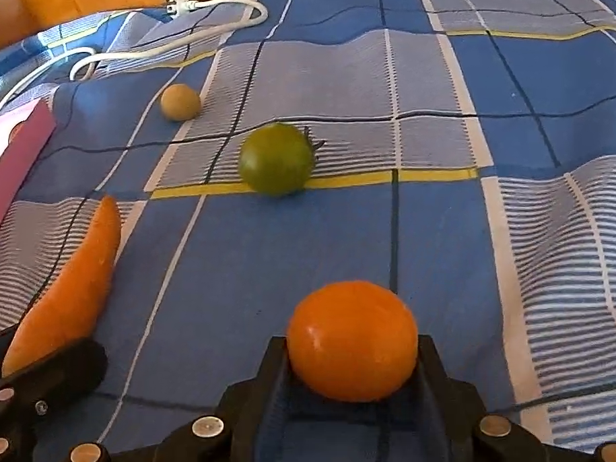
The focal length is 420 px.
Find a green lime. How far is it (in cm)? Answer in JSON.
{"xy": [277, 154], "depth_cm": 16.8}
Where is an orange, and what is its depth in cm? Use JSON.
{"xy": [352, 333], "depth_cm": 10.2}
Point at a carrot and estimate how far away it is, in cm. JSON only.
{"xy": [64, 315], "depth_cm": 13.0}
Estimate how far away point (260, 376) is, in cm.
9.7
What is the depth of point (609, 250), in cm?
13.3
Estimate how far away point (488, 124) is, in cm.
19.7
